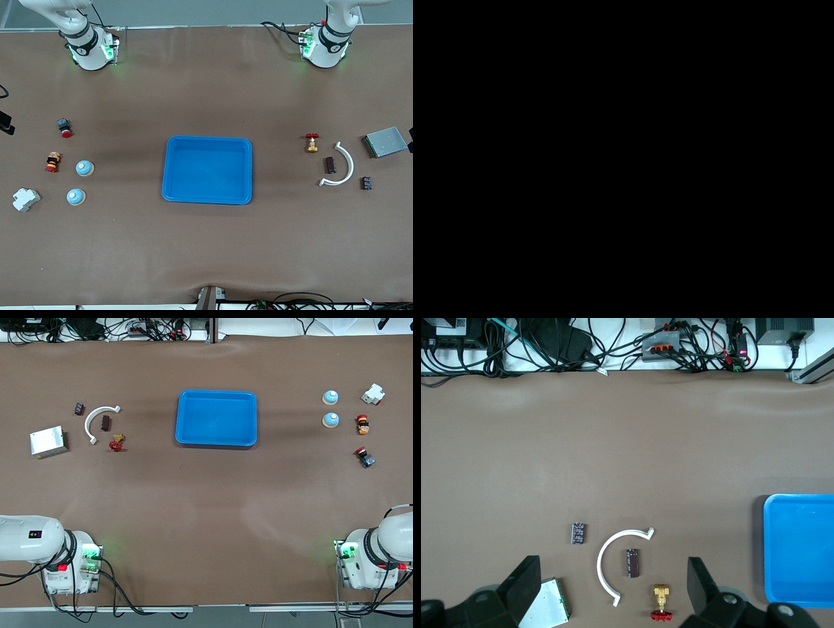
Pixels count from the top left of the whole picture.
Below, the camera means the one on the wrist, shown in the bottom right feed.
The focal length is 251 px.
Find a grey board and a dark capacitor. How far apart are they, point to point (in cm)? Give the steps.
Grey board: at (547, 608), depth ≈ 55.9 cm
Dark capacitor: at (633, 563), depth ≈ 58.5 cm
Offset in the image plane ≈ 21.7 cm
Depth offset = 58.5 - 55.9 = 2.6 cm
Distance = √(offset in the image plane² + depth offset²) = √(21.7² + 2.6²) = 21.9 cm
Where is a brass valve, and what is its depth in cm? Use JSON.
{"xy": [662, 603], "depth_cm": 57.3}
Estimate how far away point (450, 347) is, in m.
0.639
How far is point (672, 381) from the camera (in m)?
0.647
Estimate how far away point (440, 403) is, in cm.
63.2
